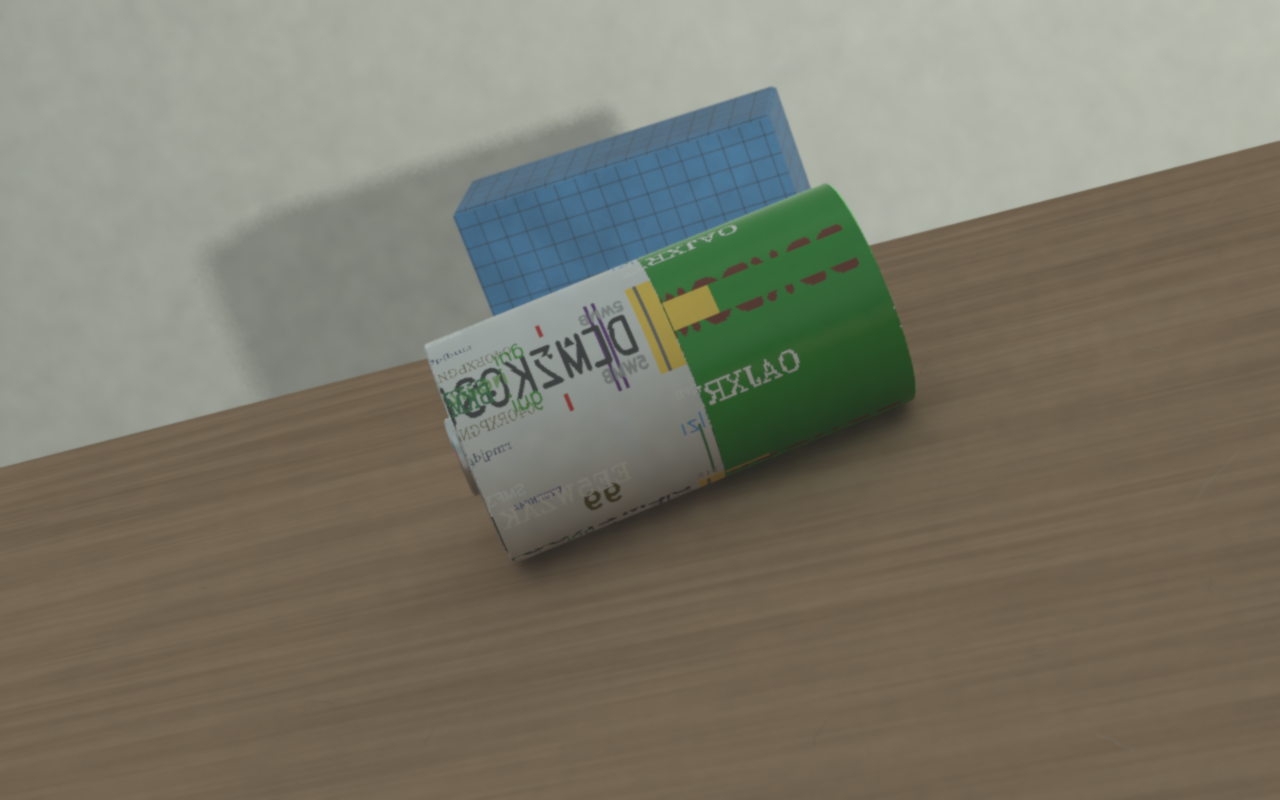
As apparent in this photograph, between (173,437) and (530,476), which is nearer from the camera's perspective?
(530,476)

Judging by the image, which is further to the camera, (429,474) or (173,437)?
(173,437)

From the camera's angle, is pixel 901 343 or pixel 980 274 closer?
pixel 901 343

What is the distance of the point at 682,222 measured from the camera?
2336 mm

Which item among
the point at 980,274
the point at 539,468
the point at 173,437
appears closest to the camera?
the point at 539,468

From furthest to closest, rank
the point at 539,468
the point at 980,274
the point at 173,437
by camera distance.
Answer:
the point at 173,437, the point at 980,274, the point at 539,468

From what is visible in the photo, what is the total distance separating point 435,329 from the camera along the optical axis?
10.810ft

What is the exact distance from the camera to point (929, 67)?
2.96 metres

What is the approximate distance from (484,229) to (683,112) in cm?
75.9

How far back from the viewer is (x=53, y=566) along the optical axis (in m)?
0.40

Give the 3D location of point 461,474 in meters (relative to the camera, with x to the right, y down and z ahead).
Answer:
(-0.028, 0.012, 0.373)

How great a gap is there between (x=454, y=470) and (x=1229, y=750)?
17.0 centimetres

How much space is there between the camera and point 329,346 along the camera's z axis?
335.0 cm

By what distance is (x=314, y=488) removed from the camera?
39.1 cm

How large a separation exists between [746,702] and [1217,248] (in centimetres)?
11.9

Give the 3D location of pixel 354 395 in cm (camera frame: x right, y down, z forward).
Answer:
(-5.2, -0.1, 42.8)

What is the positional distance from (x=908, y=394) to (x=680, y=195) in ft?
6.58

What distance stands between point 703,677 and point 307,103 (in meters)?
2.98

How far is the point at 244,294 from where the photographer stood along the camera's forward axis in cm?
334.7

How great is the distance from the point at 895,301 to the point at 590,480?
0.08 meters

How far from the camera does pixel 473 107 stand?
313.3 cm

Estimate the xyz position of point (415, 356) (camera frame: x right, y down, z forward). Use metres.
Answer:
(-0.314, -0.061, 3.322)

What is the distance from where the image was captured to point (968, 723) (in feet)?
0.83
